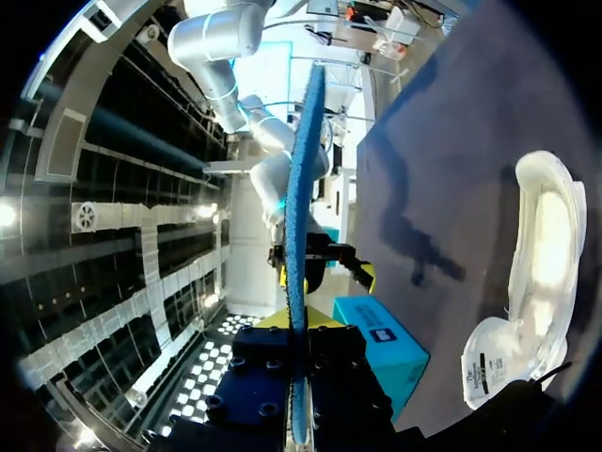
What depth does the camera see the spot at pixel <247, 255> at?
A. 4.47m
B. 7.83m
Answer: B
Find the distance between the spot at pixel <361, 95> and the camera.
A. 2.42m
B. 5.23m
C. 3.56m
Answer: A
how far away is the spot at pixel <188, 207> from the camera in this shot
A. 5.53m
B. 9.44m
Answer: A
